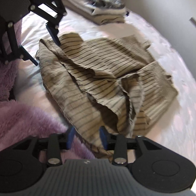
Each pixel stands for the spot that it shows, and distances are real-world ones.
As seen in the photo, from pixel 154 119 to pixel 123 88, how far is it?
13.1 centimetres

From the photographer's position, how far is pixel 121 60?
12.71 inches

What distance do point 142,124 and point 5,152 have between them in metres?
0.226

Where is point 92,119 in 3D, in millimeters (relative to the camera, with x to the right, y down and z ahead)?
(-10, 41, 213)

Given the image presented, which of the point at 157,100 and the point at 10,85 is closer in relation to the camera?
the point at 10,85

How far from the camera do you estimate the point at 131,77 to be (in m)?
0.251

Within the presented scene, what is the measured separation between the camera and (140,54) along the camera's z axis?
0.388 m

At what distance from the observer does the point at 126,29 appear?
52.6cm

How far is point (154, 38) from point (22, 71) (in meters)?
0.880

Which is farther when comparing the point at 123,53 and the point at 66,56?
the point at 123,53

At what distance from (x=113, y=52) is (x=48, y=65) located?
0.672ft

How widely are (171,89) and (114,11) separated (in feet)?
1.495

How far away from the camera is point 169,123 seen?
33.3 cm

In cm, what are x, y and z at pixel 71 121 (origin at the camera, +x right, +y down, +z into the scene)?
(-4.8, 4.2, 19.5)

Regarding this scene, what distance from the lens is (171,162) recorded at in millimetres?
48

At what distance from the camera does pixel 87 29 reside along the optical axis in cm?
38.2

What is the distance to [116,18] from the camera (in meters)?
0.494

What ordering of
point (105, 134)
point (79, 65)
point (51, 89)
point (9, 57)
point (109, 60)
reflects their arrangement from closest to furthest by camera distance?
point (105, 134)
point (9, 57)
point (51, 89)
point (79, 65)
point (109, 60)

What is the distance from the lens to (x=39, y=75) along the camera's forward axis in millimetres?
237

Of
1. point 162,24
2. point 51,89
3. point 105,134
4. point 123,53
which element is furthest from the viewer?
point 162,24

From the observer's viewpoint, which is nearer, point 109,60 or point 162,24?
point 109,60

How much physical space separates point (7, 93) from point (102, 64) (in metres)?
0.227

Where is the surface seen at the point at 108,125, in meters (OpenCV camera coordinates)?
(0.023, 0.056, 0.227)
